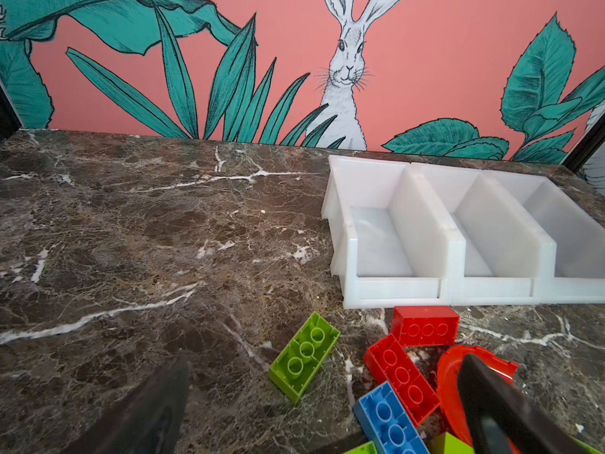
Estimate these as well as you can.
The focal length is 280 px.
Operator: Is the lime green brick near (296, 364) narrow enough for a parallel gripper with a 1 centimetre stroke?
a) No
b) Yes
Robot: a)
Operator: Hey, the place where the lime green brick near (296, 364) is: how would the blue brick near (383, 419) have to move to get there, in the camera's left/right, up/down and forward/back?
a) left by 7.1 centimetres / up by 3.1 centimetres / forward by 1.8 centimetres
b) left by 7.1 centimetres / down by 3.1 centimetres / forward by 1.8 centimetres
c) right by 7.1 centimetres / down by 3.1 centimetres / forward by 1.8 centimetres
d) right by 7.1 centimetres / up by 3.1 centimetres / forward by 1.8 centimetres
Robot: a)
